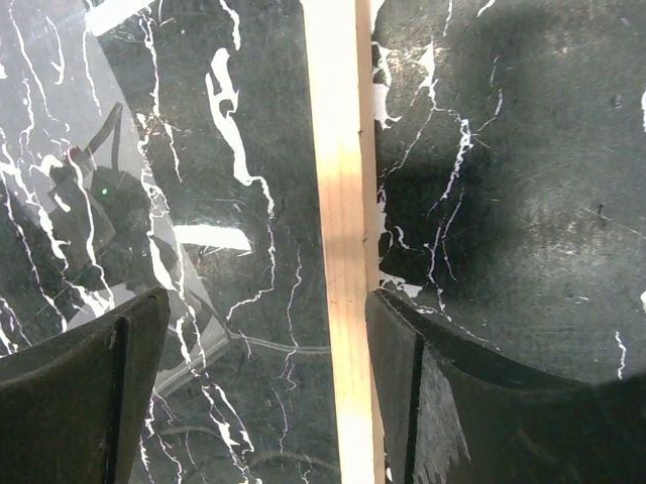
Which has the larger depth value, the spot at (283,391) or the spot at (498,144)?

the spot at (283,391)

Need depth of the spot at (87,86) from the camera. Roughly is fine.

19 cm

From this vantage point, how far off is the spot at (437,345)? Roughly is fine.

9 cm

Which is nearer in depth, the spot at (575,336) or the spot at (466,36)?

the spot at (466,36)

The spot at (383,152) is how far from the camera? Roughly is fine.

16 cm

